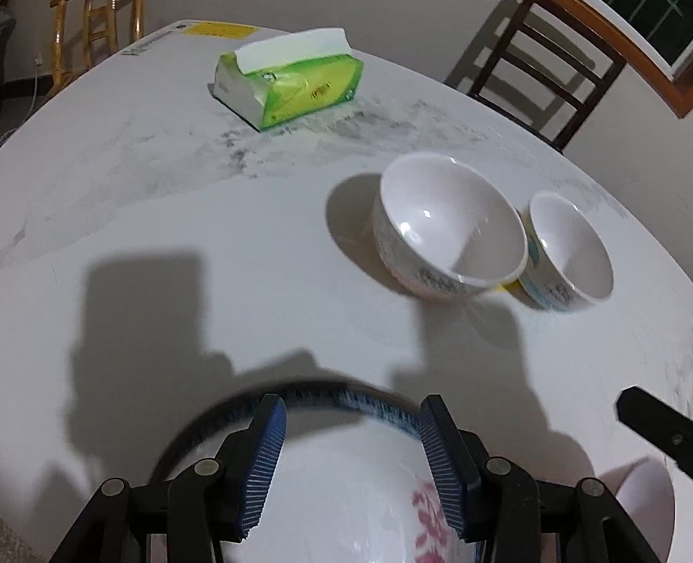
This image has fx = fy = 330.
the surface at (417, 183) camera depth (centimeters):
24.7
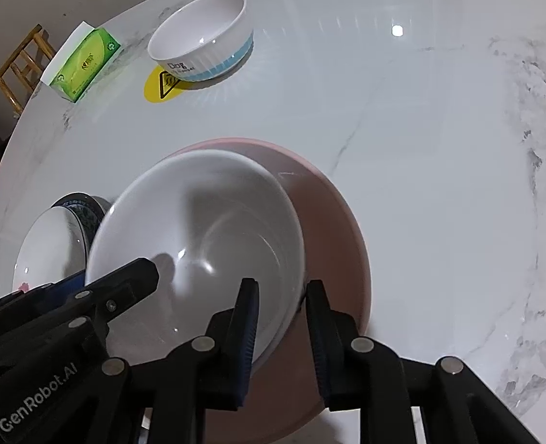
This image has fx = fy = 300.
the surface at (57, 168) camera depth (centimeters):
35.0
